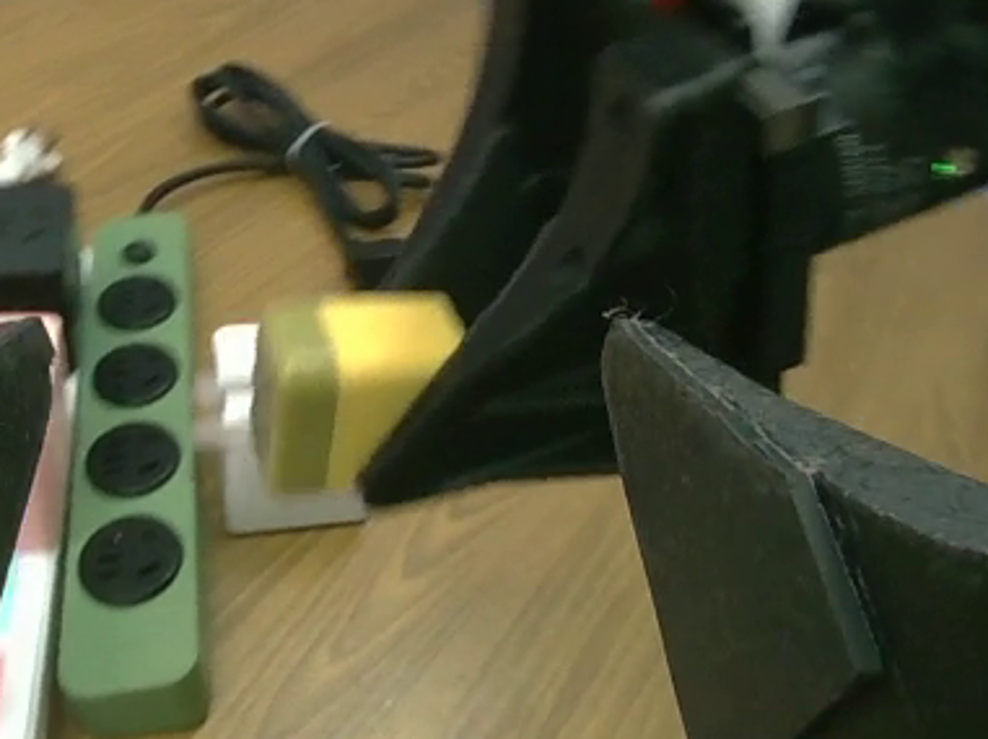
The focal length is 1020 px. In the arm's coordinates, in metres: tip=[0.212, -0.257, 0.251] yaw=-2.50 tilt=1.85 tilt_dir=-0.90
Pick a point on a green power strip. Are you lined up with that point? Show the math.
Green power strip: at (133, 678)
Spot straight below the gripper: below the picture
Error right in the picture ≈ -0.053 m
Error up in the picture ≈ 0.068 m
Picture right, in the arm's axes = (cos(yaw), sin(yaw)) = (cos(-2.50), sin(-2.50)) = (-0.801, -0.598)
Picture up, in the arm's axes = (-sin(yaw), cos(yaw)) = (0.598, -0.801)
Move = error right × picture right + error up × picture up = -0.053 × (-0.801, -0.598) + 0.068 × (0.598, -0.801) = (0.083, -0.023) m
Target = tip + move = (0.212, -0.257) + (0.083, -0.023) = (0.295, -0.280) m
Length of the move = √(0.083² + (-0.023)²) = 0.086 m
Lined up (within 0.02 m)? 0.086 ≥ 0.02, so no
